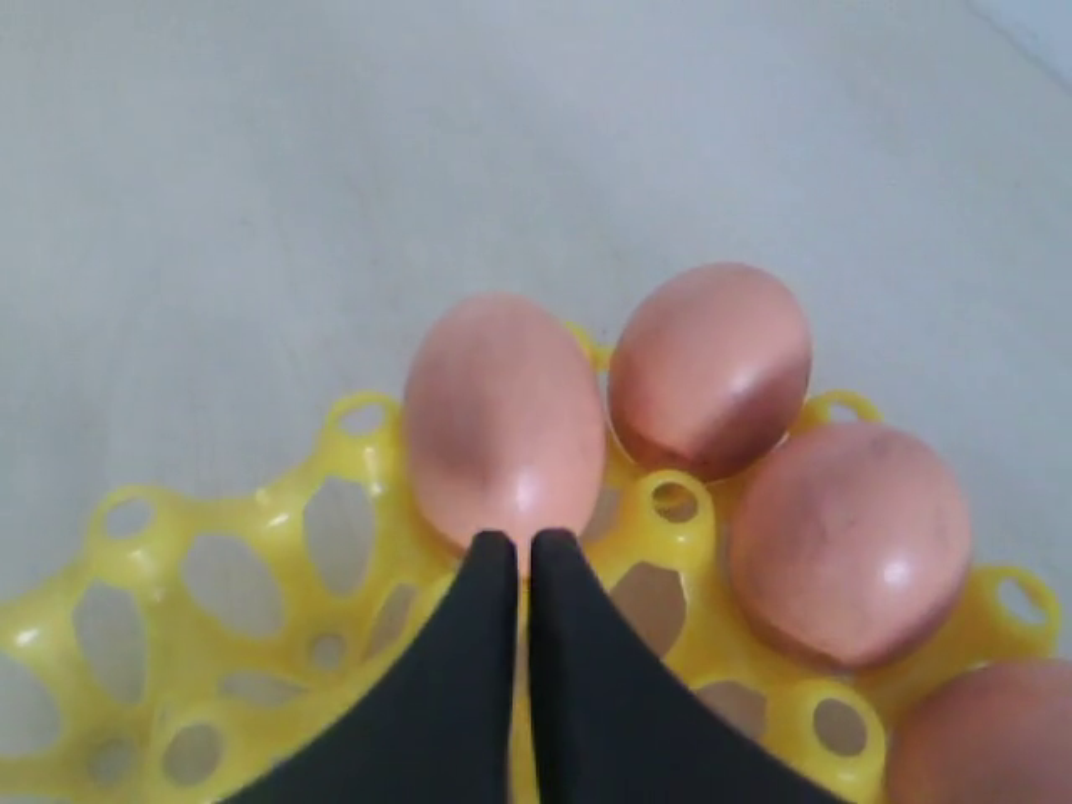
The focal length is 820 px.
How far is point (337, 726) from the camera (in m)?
0.072
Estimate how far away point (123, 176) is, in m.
0.275
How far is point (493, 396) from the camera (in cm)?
16.6
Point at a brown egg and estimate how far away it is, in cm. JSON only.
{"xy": [709, 372], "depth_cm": 17.3}
